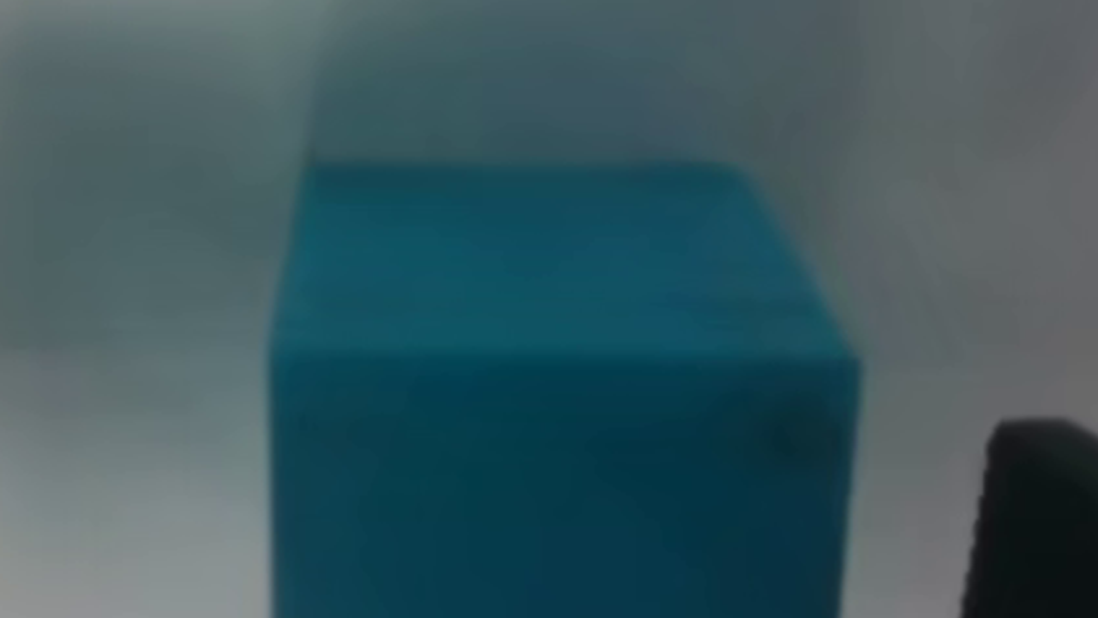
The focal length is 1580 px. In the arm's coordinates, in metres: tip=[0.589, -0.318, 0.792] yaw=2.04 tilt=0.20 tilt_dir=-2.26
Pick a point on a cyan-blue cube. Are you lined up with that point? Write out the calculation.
Cyan-blue cube: at (562, 431)
Going straight down, the gripper lands at: (354, 517)
Offset right in the image ≈ 0.013 m
Offset up in the image ≈ 0.011 m
Image right, in the arm's axes = (cos(yaw), sin(yaw)) = (cos(2.04), sin(2.04)) = (-0.452, 0.892)
Image up, in the arm's axes = (-sin(yaw), cos(yaw)) = (-0.892, -0.452)
Move = offset right * image right + offset up * image up = 0.013 * (-0.452, 0.892) + 0.011 * (-0.892, -0.452) = (-0.016, 0.007) m
Goal = tip + move = (0.589, -0.318) + (-0.016, 0.007) = (0.573, -0.311) m
Distance to move = sqrt((-0.016)^2 + 0.007^2) = 0.017 m
Lined up (within 0.02 m)? 0.017 < 0.02, so yes
